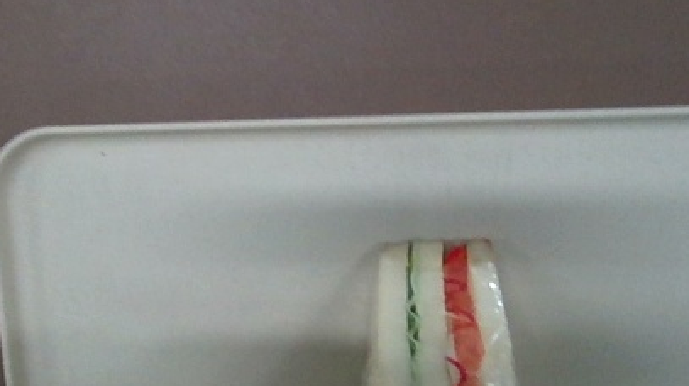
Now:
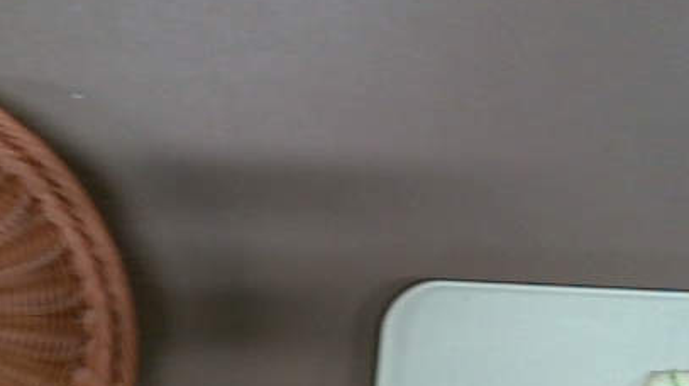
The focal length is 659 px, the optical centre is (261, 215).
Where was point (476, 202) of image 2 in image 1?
[91, 18]
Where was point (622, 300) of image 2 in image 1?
[319, 141]
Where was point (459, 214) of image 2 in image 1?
[72, 37]
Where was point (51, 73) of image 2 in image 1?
out of view
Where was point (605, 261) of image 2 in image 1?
[285, 86]
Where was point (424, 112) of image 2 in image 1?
out of view
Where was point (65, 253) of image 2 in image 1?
out of view
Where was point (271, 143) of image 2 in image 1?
out of view
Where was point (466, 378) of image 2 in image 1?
[123, 267]
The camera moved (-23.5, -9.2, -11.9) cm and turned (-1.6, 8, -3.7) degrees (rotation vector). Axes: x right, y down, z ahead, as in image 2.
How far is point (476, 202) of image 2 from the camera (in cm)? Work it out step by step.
Match in image 1: (91, 18)
Lens distortion: small
Corrected for the turn = (91, 18) rotated by (1.6, -8, 3.7) degrees = (1, -26)
Parallax in x = 1 − 476 = -475 px
Pixels from centre = 1 − 261 = -260 px
Depth = (focal length × move right − pixels from centre × move ahead) / parallax = (659 × (-23.5) − (-260) × (-11.9)) / (-475) = (-15486.5 − 3094) / (-475) = -18580.5 / (-475) = 39.1 cm
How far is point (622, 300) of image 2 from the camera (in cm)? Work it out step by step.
Match in image 1: (319, 141)
Lens distortion: small
Corrected for the turn = (319, 141) rotated by (1.6, -8, 3.7) degrees = (232, 123)
Parallax in x = 232 − 622 = -390 px
Pixels from centre = 232 − 261 = -29 px
Depth = (focal length × move right − pixels from centre × move ahead) / parallax = (659 × (-23.5) − (-29) × (-11.9)) / (-390) = (-15486.5 − 345.1) / (-390) = -15831.6 / (-390) = 40.6 cm
